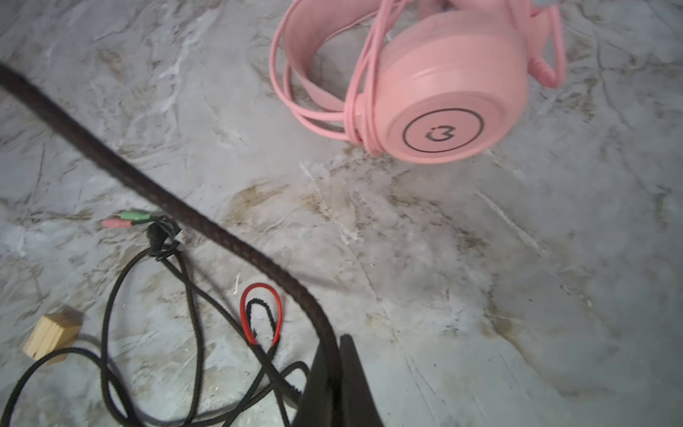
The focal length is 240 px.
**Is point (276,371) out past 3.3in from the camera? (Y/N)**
Y

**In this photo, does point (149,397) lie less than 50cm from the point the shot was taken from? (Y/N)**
Y

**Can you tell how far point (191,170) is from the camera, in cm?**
Depth: 24.7cm.

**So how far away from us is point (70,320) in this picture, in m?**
0.224m or so.

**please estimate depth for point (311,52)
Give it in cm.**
Its depth is about 24.9cm.

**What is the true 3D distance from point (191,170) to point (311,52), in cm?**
16.8cm or so.

